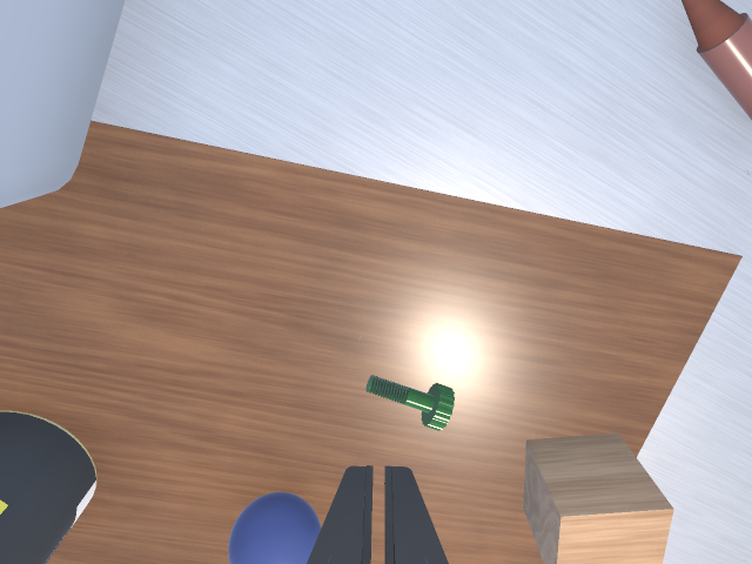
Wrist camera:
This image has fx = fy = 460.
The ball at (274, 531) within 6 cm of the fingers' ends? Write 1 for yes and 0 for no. 0
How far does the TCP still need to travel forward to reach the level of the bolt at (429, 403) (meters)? approximately 0.071 m
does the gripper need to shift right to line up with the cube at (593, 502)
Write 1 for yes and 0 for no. 1
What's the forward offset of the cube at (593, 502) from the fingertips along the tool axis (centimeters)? approximately 4.8 cm
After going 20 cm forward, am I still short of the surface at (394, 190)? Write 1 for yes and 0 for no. 0
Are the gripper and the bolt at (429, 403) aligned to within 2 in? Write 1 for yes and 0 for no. 1
